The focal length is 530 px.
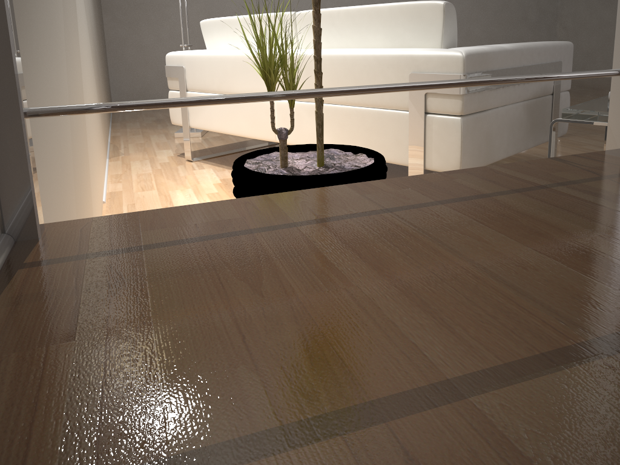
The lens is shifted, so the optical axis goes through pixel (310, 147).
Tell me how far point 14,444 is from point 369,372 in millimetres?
172

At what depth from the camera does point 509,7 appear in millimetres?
7159

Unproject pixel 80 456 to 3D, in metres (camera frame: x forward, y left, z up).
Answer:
(0.23, 0.10, -0.13)

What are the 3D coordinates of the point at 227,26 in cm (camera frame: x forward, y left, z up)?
(262, 41, 60)

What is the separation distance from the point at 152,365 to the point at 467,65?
1.47 meters

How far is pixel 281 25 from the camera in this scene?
3.93 feet

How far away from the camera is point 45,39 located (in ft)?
3.01

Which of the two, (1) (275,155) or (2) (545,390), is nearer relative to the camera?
(2) (545,390)

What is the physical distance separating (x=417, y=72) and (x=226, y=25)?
1.24 meters

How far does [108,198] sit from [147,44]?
3860mm

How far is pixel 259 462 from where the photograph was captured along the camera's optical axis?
23 cm

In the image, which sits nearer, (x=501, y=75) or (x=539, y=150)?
(x=501, y=75)

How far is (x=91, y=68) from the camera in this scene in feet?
7.46

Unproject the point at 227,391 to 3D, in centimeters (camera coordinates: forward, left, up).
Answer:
(27, 4, -12)

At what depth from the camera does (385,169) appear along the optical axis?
1.25 metres

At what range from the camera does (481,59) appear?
5.46ft

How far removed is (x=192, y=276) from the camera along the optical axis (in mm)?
406

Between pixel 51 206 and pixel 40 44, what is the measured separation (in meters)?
0.26

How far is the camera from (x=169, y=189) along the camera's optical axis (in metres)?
2.31

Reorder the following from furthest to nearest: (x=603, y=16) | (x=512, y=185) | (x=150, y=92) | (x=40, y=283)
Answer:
(x=603, y=16) > (x=150, y=92) > (x=512, y=185) > (x=40, y=283)

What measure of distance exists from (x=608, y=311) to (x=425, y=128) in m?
1.42

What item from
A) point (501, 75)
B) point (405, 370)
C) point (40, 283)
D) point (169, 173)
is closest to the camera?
point (405, 370)

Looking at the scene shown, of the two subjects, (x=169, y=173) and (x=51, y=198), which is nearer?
(x=51, y=198)
